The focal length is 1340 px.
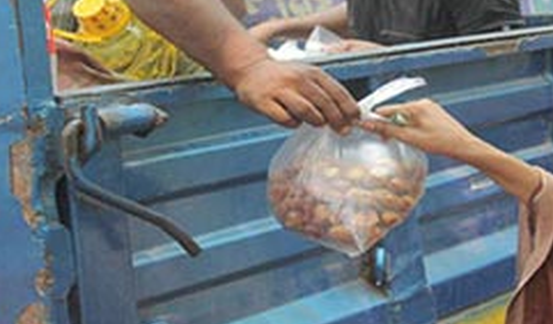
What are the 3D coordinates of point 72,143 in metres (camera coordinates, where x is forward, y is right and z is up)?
(1.86, -0.28, 0.03)

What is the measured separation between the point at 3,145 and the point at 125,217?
21 cm

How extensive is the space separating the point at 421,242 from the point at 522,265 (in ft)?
1.31

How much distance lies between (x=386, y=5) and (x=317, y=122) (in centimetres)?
184

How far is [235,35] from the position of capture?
209 centimetres

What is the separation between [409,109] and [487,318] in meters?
0.77

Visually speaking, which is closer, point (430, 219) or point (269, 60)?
point (269, 60)

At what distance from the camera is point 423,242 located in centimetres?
263

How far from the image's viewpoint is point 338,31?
420 centimetres

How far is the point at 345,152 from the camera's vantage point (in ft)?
6.98

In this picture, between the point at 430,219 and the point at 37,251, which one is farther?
the point at 430,219

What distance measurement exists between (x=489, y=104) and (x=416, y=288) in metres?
0.47

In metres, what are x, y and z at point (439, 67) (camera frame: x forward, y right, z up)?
(2.63, 0.32, 0.19)

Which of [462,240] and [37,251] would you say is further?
[462,240]

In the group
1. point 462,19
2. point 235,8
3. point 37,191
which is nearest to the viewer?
point 37,191

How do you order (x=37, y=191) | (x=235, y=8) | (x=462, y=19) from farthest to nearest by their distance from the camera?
(x=462, y=19)
(x=235, y=8)
(x=37, y=191)

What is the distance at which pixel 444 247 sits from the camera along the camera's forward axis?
2713 mm

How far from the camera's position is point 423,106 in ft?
7.11

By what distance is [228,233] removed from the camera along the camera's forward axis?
2192 mm

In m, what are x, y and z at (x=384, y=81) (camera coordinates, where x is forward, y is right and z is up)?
(2.46, 0.20, 0.15)

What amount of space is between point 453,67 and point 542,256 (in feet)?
2.15

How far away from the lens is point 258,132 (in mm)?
2246

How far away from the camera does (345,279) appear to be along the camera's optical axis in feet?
8.07
